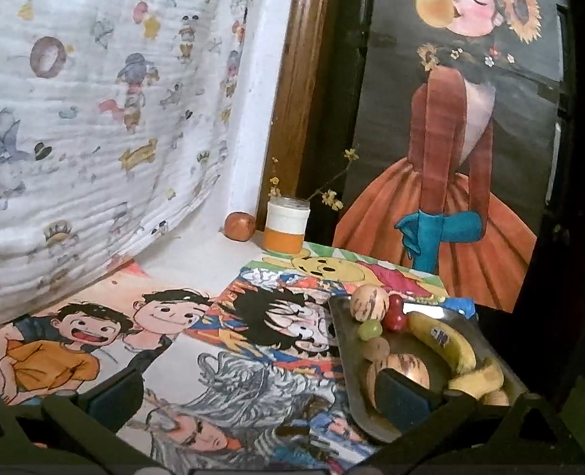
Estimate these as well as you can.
How far is the spot at column 123, row 154 from the red apple located at column 239, row 226? Roughly is fine. Use a full sentence. Measured point to point, the spot at column 123, row 154 and the red apple located at column 239, row 226 are 393 mm apart.
Give the depth of the spot at column 140, row 442 relative to the camera. Roughly is fine. Use a full sentence. From the look of it, the spot at column 140, row 442 is 169 mm from the camera.
What is the distance between the camera and the spot at column 527, row 123? Roughly is fine. Use a full sentence. The spot at column 527, row 123 lies at roughly 833 mm from the camera.
